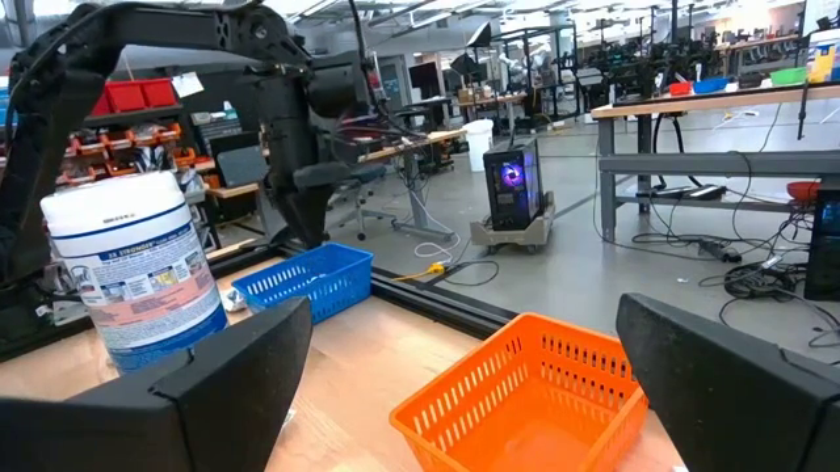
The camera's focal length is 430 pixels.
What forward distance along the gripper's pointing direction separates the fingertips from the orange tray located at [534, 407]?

~0.168m

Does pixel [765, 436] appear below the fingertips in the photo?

yes

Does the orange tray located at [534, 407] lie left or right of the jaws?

right

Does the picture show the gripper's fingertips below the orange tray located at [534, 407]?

no

